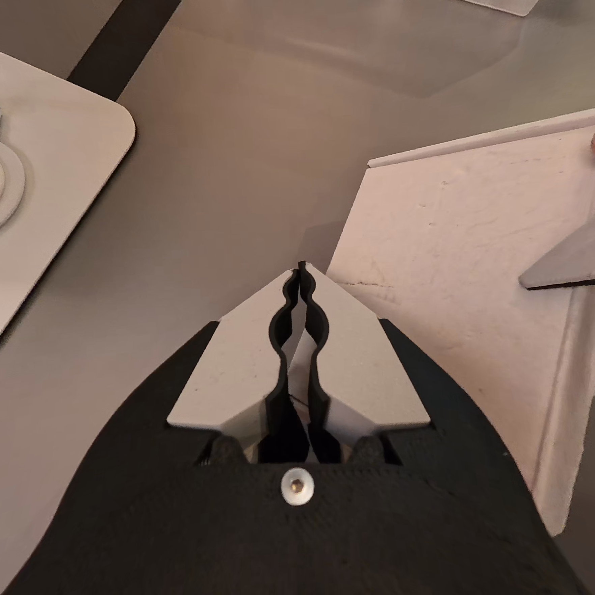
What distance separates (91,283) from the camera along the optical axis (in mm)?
196

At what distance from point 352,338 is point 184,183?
0.192 m

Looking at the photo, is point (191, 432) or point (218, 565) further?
point (191, 432)

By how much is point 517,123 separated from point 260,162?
21.6cm

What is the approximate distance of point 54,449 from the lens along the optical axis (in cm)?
17.5

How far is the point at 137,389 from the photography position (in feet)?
0.236

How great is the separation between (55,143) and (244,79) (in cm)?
15.8

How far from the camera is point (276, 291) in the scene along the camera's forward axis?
112 millimetres

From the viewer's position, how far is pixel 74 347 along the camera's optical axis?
0.187 meters

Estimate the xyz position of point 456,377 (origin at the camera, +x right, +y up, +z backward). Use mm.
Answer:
(58, -29, -99)

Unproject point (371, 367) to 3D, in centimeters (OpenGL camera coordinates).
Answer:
(2.1, -2.0, -7.7)

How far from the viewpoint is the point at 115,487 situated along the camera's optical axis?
0.053m

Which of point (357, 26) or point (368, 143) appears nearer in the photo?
point (368, 143)

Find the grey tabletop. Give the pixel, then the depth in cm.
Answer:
(221, 149), 21.7 cm

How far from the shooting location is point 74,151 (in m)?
0.211

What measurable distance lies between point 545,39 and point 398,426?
372 millimetres

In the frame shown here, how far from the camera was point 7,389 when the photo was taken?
181mm

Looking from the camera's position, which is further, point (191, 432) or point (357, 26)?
point (357, 26)
